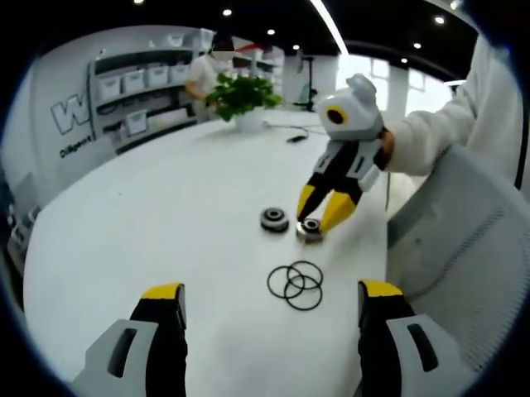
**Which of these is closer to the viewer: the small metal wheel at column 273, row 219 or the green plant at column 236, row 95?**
The small metal wheel is nearer.

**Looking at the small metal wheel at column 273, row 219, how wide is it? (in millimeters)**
Roughly 39 mm.

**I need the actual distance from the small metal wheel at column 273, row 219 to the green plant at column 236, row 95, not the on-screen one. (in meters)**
0.665 m

